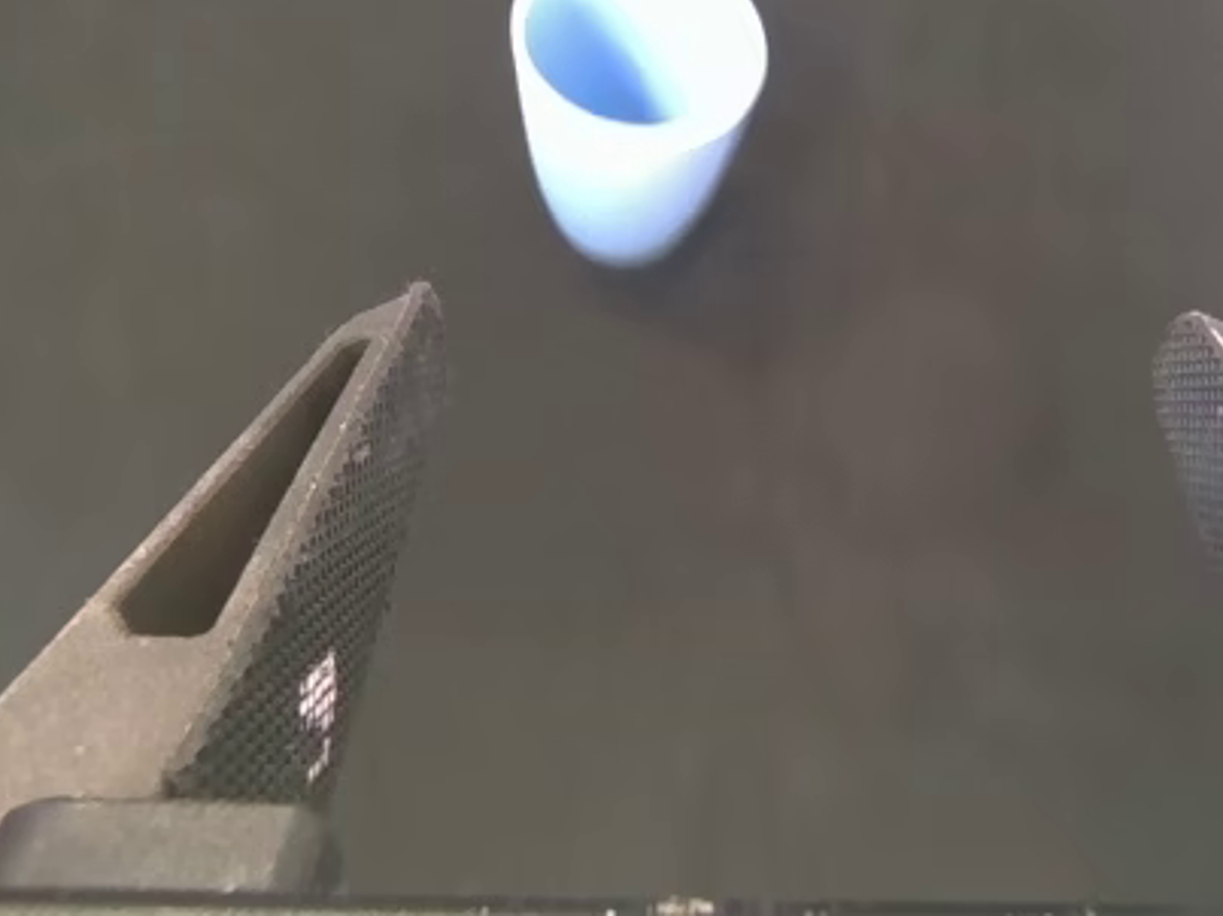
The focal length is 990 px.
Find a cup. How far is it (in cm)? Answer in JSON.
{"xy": [632, 19], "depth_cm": 34.1}
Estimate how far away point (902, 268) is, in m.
0.407
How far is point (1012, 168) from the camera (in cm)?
43.6
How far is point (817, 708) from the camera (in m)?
0.338
